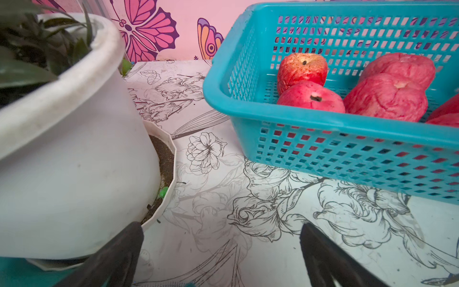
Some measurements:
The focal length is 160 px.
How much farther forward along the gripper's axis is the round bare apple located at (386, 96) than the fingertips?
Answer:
Approximately 10.1 cm.
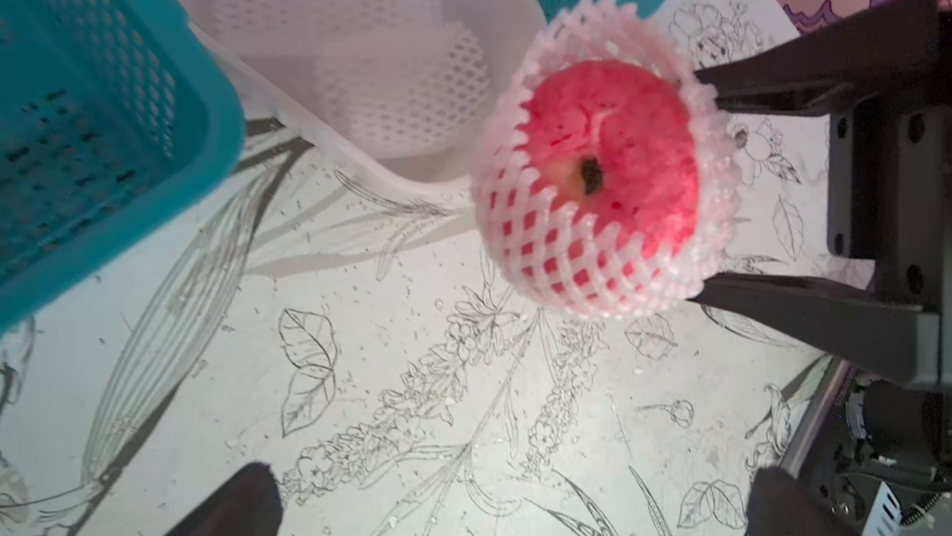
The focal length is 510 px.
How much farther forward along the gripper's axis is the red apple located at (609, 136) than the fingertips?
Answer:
Approximately 6.6 cm.
